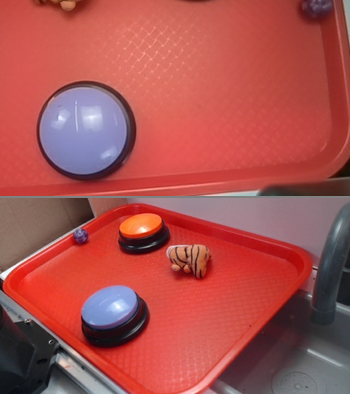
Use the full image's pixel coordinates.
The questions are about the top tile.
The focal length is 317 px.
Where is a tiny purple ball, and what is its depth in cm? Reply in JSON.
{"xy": [316, 4], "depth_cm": 27.8}
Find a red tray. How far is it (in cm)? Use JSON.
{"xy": [226, 110], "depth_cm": 29.0}
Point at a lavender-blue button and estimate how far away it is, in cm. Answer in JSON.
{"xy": [84, 128], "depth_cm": 24.6}
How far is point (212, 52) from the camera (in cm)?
29.3
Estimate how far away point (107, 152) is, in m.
0.249
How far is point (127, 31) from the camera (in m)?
0.292
